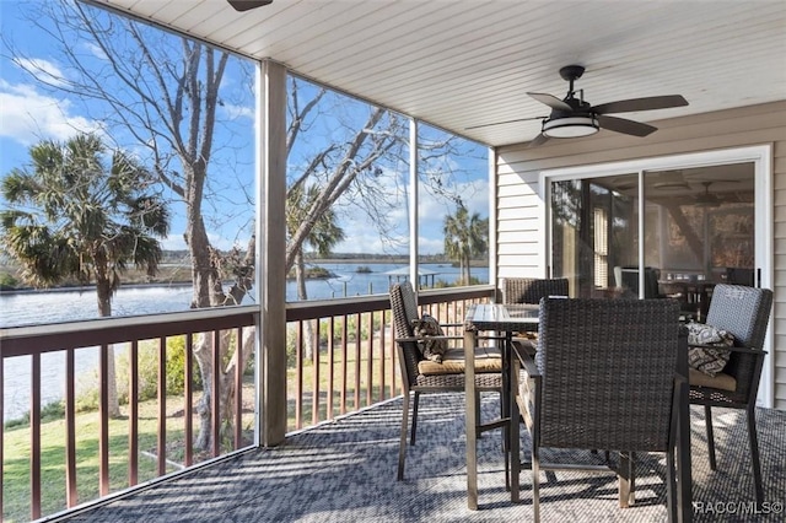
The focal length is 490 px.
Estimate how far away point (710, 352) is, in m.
2.469
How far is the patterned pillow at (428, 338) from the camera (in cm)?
285.0
